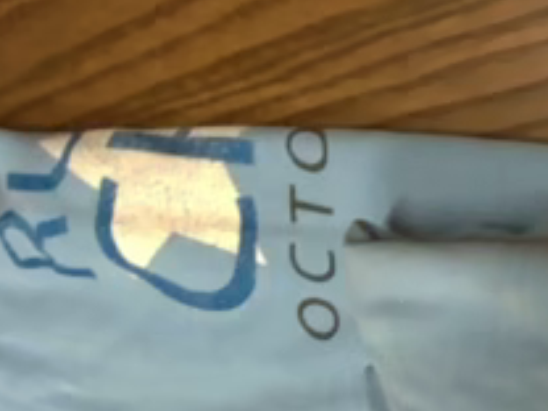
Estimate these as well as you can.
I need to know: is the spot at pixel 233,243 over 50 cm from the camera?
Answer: no
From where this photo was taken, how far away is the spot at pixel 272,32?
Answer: 26.2 cm
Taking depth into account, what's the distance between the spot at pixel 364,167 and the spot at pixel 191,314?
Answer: 8.2 cm
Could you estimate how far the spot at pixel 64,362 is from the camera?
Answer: 33.5 cm
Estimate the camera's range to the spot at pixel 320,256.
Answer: 26.0 cm
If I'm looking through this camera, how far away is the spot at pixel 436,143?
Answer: 23.6 cm
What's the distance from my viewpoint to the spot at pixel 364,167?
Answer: 24.9 cm
